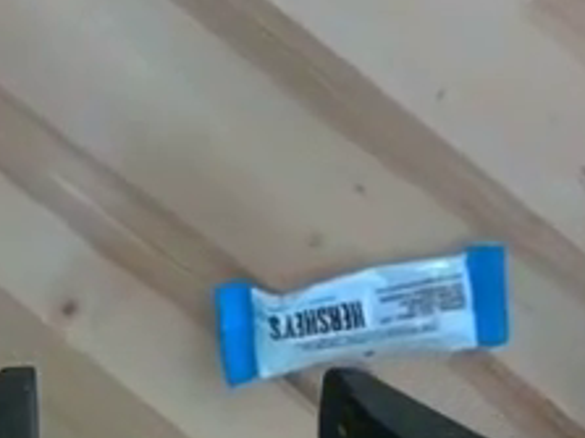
Find the real distance, not the image one, between point (279, 431) and point (381, 405). Use centimetres.
Answer:
21.0
nearer the camera? point (381, 405) or point (198, 292)
Answer:
point (381, 405)
Find the depth of point (82, 182). Use centimetres.
Answer:
28.5
depth of point (279, 431)
Use centimetres.
Answer:
29.8
In this picture, how far from the camera is point (552, 69) in centimetres?
Answer:
29.3
Quick check: how far is point (552, 69) from point (82, 182) in centimetres?
Answer:
15.4
quick q: point (583, 266) under 10 cm from the cam? True or false?
Answer:
False
